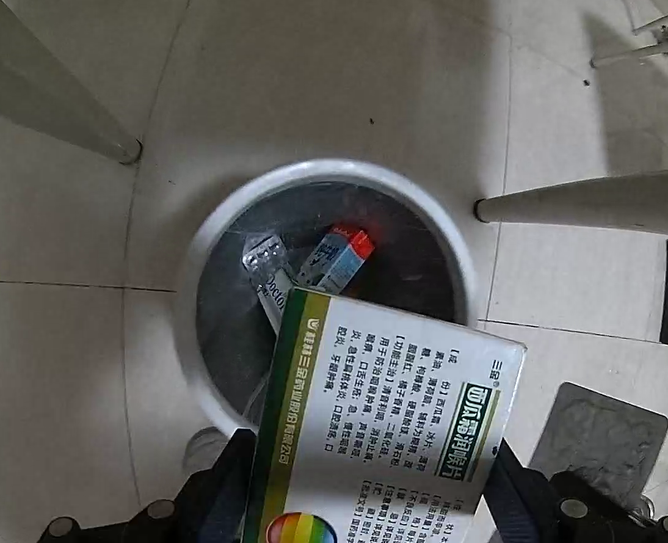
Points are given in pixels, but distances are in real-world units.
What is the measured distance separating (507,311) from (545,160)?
322 mm

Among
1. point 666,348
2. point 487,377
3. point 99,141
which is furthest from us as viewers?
point 666,348

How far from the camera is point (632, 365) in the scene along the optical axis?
2.517 ft

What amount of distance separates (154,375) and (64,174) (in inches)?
13.88

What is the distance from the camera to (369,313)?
101 mm

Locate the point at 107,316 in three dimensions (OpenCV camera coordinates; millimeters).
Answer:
(-345, 54, 488)

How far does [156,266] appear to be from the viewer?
50.4 cm

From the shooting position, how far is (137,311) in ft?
1.64

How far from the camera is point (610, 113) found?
685mm

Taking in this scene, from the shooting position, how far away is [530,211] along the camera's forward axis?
0.45 m

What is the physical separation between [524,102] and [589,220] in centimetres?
41.0

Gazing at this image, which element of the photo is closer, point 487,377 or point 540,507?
point 540,507

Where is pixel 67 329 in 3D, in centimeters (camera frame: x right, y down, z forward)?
(-42.1, 7.0, 47.3)

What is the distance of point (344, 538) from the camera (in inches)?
3.69

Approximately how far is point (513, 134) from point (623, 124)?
1.411 feet

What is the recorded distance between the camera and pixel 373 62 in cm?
55.9

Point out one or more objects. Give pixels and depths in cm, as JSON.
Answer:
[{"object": "round white trash bin", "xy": [217, 237], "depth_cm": 29.2}]

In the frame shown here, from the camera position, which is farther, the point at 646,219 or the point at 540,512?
the point at 646,219
